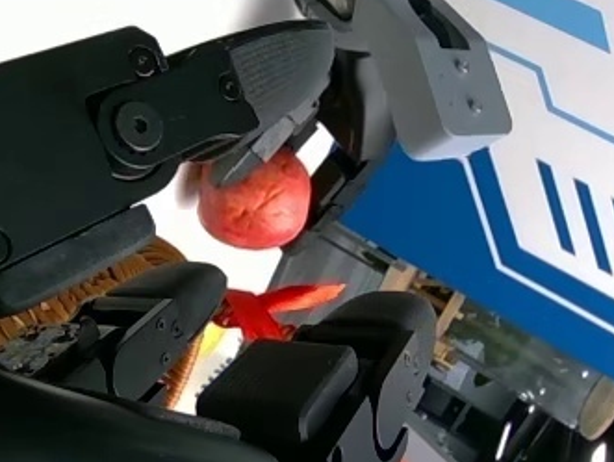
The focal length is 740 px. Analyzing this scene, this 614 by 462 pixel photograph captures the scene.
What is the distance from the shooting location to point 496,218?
126.6 centimetres

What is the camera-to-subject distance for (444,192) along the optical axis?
1.292 m

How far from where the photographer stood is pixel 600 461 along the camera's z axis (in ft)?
15.108

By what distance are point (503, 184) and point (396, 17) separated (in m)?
0.943

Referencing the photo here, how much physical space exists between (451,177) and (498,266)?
17.6cm

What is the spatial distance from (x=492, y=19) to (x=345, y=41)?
821 mm

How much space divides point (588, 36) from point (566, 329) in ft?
1.592

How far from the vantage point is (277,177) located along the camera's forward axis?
19.07 inches

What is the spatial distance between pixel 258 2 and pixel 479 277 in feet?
3.186

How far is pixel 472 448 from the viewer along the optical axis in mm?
4811

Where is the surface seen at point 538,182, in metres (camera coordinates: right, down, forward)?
(0.382, -0.079, 1.214)

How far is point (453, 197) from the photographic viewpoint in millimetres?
1289

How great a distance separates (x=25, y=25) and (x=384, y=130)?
10.49 inches

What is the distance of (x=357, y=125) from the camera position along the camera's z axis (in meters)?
0.471

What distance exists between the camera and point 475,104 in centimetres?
34.7

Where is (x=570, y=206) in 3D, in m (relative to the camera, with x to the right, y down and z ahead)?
(0.429, -0.039, 1.197)

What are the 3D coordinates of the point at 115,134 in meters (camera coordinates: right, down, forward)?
(-0.022, -0.011, 0.085)

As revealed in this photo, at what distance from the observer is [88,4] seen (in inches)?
11.46
